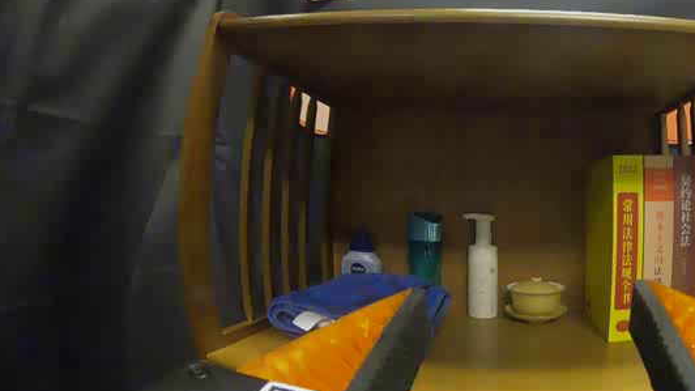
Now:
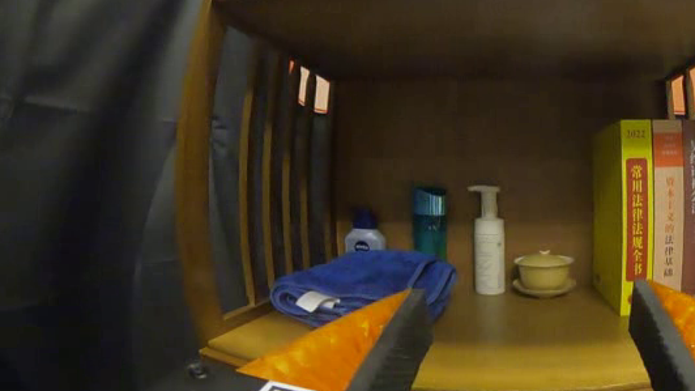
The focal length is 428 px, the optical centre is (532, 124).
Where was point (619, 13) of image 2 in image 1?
[614, 52]
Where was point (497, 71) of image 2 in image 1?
[494, 101]
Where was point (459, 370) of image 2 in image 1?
[450, 390]
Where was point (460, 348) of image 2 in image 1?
[452, 369]
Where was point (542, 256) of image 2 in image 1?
[534, 283]
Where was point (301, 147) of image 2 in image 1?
[300, 169]
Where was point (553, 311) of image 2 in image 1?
[543, 337]
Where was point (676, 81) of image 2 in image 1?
[670, 115]
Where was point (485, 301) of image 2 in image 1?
[477, 325]
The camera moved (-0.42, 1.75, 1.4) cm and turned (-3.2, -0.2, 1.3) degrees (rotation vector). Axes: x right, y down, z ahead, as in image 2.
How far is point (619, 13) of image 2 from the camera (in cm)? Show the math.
Same point in image 1: (614, 52)
Lens distortion: too large to triangulate
Depth ≈ 42.5 cm
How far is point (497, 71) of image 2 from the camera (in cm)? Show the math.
Same point in image 1: (494, 101)
Lens distortion: too large to triangulate
Depth ≈ 64.4 cm
